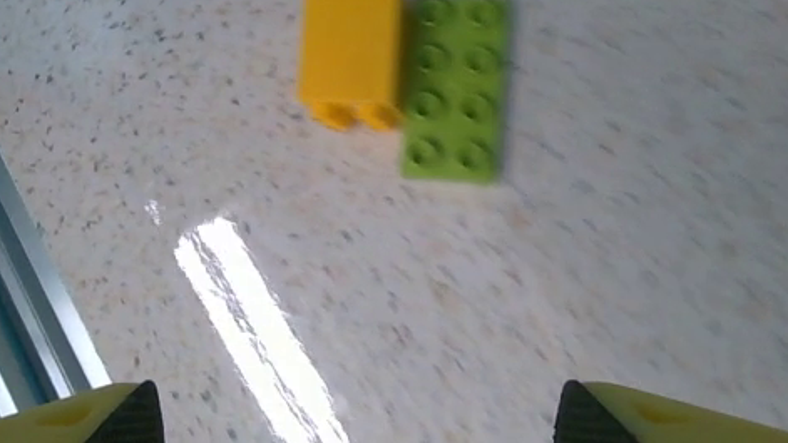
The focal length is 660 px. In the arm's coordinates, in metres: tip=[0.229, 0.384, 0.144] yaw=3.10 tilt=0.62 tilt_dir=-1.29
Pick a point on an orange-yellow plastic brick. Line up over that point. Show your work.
Orange-yellow plastic brick: pixel (352, 24)
Going straight down, the gripper lands at: (444, 319)
Offset right in the image ≈ -0.023 m
Offset up in the image ≈ 0.095 m
Image right, in the arm's axes = (cos(yaw), sin(yaw)) = (cos(3.10), sin(3.10)) = (-0.999, 0.042)
Image up, in the arm's axes = (-sin(yaw), cos(yaw)) = (-0.042, -0.999)
Move = offset right × image right + offset up × image up = -0.023 × (-0.999, 0.042) + 0.095 × (-0.042, -0.999) = (0.019, -0.096) m
Goal = tip + move = (0.229, 0.384) + (0.019, -0.096) = (0.248, 0.288) m
Length of the move = √(0.019² + (-0.096)²) = 0.098 m
Lined up before the move (within 0.02 m)? 0.098 ≥ 0.02, so no
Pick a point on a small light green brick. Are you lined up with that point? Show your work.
Small light green brick: pixel (459, 32)
Going straight down, the gripper lands at: (444, 319)
Offset right in the image ≈ 0.009 m
Offset up in the image ≈ 0.096 m
Image right, in the arm's axes = (cos(yaw), sin(yaw)) = (cos(3.10), sin(3.10)) = (-0.999, 0.042)
Image up, in the arm's axes = (-sin(yaw), cos(yaw)) = (-0.042, -0.999)
Move = offset right × image right + offset up × image up = 0.009 × (-0.999, 0.042) + 0.096 × (-0.042, -0.999) = (-0.013, -0.096) m
Goal = tip + move = (0.229, 0.384) + (-0.013, -0.096) = (0.216, 0.288) m
Length of the move = √((-0.013)² + (-0.096)²) = 0.097 m
Lined up (within 0.02 m)? 0.097 ≥ 0.02, so no
